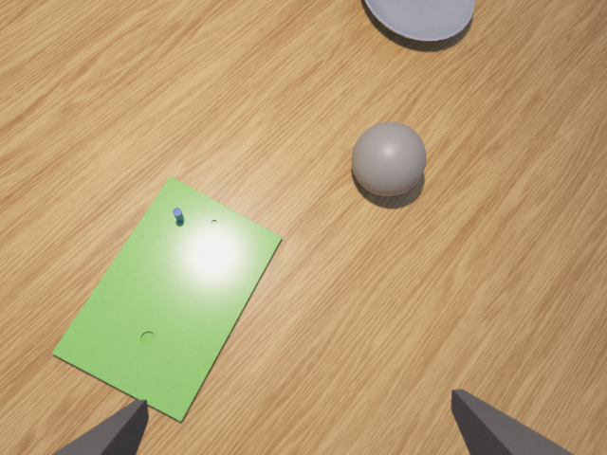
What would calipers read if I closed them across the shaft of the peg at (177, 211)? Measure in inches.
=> 0.3 inches.
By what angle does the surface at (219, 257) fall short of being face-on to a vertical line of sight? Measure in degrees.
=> 0 deg.
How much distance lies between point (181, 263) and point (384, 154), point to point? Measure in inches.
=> 8.3 inches.
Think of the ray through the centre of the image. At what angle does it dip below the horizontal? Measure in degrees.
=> 73 deg.
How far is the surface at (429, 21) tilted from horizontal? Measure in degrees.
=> 2 deg.
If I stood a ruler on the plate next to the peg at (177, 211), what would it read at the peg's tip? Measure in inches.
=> 1.0 inches.
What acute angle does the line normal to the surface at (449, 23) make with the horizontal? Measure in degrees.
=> 53 deg.
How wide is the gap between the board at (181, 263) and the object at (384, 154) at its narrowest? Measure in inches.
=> 3.7 inches.
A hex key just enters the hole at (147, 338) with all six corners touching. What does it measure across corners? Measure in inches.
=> 0.5 inches.
